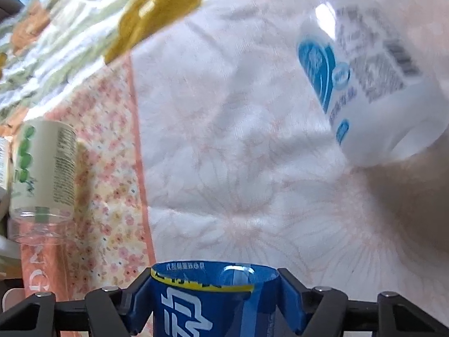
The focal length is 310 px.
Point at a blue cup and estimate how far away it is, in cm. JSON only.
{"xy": [213, 310], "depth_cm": 10.4}
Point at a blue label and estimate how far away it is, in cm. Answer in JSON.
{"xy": [318, 60], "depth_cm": 12.9}
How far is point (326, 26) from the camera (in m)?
0.122
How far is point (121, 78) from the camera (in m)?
0.266
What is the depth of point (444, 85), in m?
0.136
